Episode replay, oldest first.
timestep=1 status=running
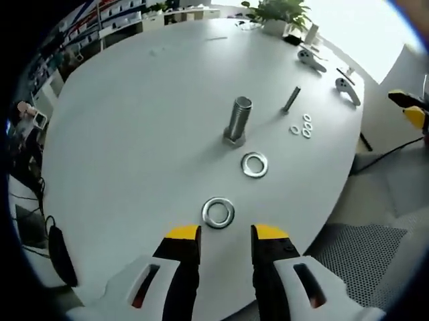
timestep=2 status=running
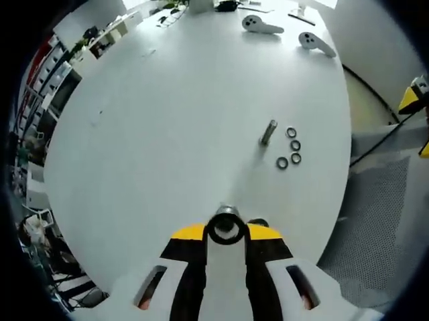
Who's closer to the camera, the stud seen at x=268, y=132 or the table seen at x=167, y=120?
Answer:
the stud
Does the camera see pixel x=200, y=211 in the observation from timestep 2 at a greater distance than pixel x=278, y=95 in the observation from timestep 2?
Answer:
no
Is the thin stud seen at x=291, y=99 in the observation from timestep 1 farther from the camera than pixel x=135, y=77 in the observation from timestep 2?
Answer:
no
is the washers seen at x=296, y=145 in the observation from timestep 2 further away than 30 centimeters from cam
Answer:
no
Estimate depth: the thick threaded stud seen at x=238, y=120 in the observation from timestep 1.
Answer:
14.6 centimeters
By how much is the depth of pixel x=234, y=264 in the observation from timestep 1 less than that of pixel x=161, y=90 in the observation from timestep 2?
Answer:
12.4 centimeters
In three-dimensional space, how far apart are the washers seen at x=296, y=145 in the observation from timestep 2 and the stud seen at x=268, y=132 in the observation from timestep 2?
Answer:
7.2 centimeters
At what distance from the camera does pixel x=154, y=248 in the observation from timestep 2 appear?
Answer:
18.2 centimeters
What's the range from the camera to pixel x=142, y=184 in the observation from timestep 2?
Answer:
20.8 centimeters
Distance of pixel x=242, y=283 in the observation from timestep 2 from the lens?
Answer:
16.2 centimeters
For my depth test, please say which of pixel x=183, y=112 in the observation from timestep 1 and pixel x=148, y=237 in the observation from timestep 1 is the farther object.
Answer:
pixel x=183, y=112 in the observation from timestep 1
